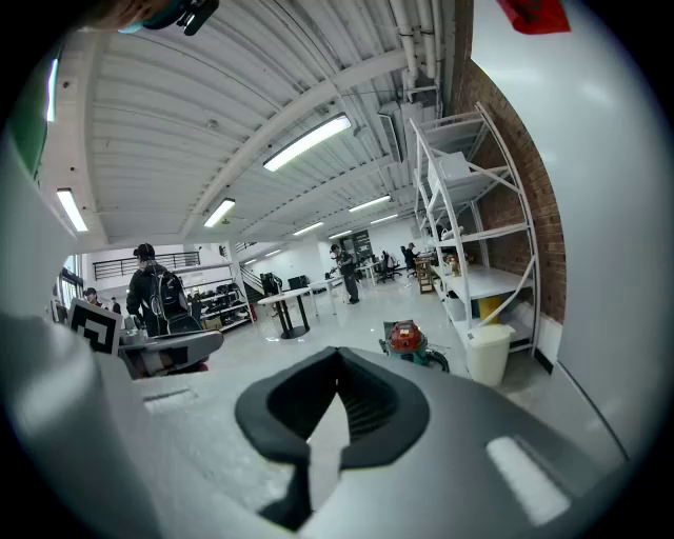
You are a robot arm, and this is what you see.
**Camera-to-spot at (263, 263) range? No need to be exact. Answer in a sentence.**
The camera is separated from the spot at (263, 263) by 5.5 metres.

**Give the depth of the vacuum cleaner at (405, 339) relative to the camera. No need to be exact. Answer in a sentence.**
In camera coordinates, the vacuum cleaner at (405, 339) has a depth of 1.0 metres.

**Given 6.6 metres, is the spot at (391, 291) nearer the camera than that? Yes or no?**
Yes

